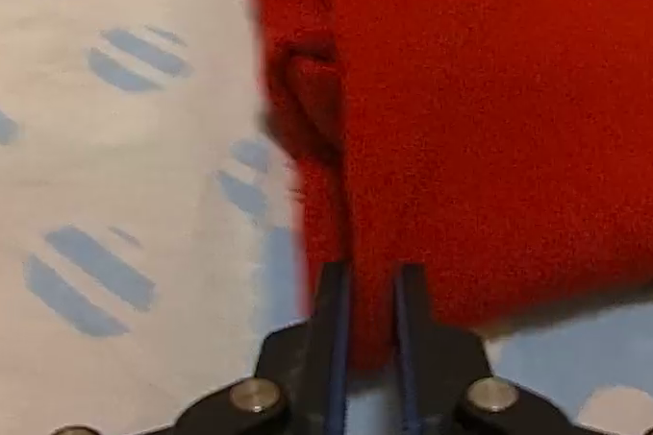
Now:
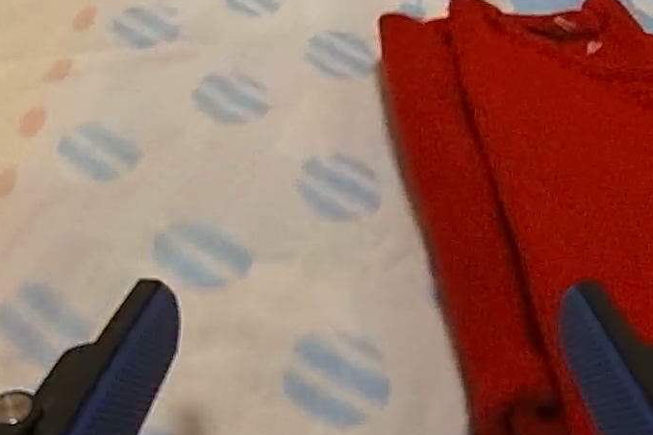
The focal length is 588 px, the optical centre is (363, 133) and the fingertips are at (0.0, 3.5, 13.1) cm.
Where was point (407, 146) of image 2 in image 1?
out of view
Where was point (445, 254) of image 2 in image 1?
out of view
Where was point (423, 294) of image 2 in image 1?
[238, 8]
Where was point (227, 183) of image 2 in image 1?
out of view
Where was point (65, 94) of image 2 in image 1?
out of view
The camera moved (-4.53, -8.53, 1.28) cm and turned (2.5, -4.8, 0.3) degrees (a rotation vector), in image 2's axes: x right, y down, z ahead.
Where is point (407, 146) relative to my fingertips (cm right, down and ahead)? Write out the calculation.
In image 1: out of view, so can't triangulate
Depth by eye ≈ 20.5 cm
Right of the camera = (x - centre x) · depth / focal length = (407 - 363) · 20.5 / 588 = 1.5 cm
Down from the camera = (y - centre y) · depth / focal length = (146 - 133) · 20.5 / 588 = 0.5 cm
From the fingertips = (right, down, depth) - fingertips = (1.5, 0.5, 20.5) - (0.0, 3.5, 13.1) = (1.5, -3.0, 7.4) cm
Between the fingers? no
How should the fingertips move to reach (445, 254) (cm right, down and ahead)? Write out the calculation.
In image 1: out of view, so can't triangulate
Depth by eye ≈ 17.8 cm
Right of the camera = (x - centre x) · depth / focal length = (445 - 363) · 17.8 / 588 = 2.5 cm
Down from the camera = (y - centre y) · depth / focal length = (254 - 133) · 17.8 / 588 = 3.7 cm
From the fingertips = (right, down, depth) - fingertips = (2.5, 3.7, 17.8) - (0.0, 3.5, 13.1) = (2.5, 0.2, 4.7) cm
Between the fingers? no
